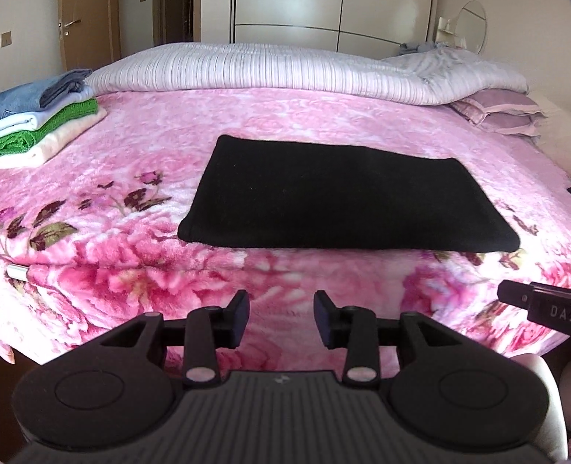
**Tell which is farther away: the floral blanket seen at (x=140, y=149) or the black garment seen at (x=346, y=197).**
the floral blanket

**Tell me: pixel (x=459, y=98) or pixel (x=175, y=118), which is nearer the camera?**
pixel (x=175, y=118)

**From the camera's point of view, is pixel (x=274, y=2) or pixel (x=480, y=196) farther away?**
pixel (x=274, y=2)

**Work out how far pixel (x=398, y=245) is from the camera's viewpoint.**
~11.6 in

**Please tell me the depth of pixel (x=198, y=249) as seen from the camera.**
~10.8 in

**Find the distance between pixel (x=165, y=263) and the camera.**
~10.1 in

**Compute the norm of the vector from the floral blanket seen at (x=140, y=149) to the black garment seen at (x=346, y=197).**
~15.5 in

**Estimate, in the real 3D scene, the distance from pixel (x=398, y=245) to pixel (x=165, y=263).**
~9.9 in

